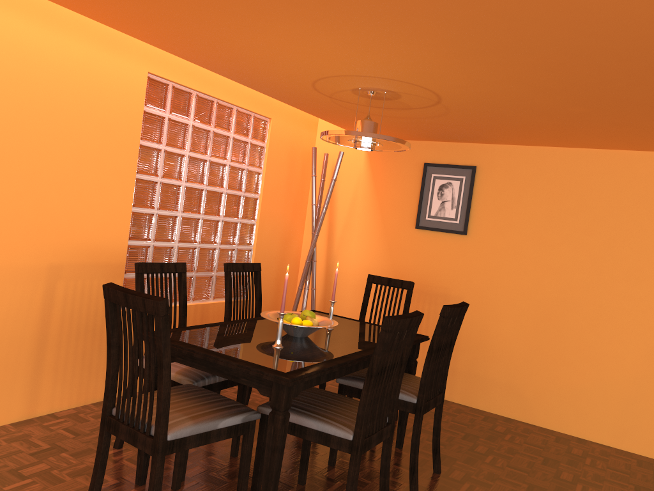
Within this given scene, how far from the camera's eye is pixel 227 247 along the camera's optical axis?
365cm

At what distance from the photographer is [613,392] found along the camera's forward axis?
329 centimetres

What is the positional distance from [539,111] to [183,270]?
1.81m

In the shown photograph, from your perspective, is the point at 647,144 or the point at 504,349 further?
the point at 504,349

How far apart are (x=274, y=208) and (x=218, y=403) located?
2.24m

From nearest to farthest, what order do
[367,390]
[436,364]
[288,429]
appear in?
1. [367,390]
2. [288,429]
3. [436,364]

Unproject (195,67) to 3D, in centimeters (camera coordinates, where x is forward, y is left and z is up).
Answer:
(319, 74, 100)

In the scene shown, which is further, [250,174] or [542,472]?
[250,174]

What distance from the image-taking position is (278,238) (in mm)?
4106

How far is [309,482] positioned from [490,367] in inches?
68.2

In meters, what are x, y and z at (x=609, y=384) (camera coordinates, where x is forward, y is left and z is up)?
(3.30, -1.65, -0.81)

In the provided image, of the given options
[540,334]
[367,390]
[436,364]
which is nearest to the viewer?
[367,390]

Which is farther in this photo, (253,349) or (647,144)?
(647,144)

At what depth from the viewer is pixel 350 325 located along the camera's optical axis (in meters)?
2.85

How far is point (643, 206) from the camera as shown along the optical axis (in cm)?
324

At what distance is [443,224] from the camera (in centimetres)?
381

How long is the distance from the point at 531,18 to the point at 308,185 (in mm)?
2871

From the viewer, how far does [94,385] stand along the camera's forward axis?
289 centimetres

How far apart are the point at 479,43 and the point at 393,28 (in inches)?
11.3

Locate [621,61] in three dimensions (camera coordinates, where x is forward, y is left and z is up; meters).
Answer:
(1.83, -0.95, 0.59)

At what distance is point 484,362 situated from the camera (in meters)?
3.66

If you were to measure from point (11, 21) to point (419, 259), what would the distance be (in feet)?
8.85

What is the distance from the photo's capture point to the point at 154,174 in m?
3.05
